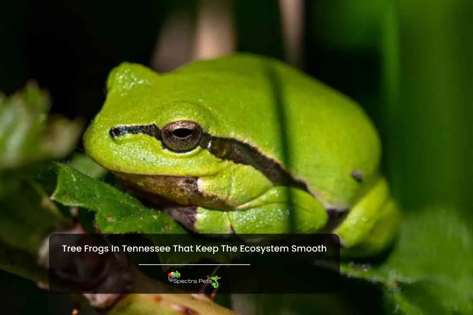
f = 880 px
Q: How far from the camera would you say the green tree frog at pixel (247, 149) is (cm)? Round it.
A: About 11 cm.
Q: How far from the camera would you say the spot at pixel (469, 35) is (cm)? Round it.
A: About 12 cm.
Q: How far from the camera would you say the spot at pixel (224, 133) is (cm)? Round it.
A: About 11 cm.
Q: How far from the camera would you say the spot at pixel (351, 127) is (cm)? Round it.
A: About 11 cm.
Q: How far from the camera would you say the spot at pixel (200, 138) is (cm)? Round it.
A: About 11 cm.
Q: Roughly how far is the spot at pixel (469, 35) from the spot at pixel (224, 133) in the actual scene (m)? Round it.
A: About 0.04 m.
